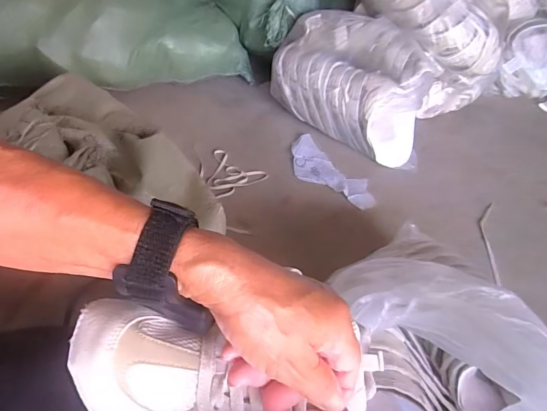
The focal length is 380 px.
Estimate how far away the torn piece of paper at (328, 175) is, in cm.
101.5
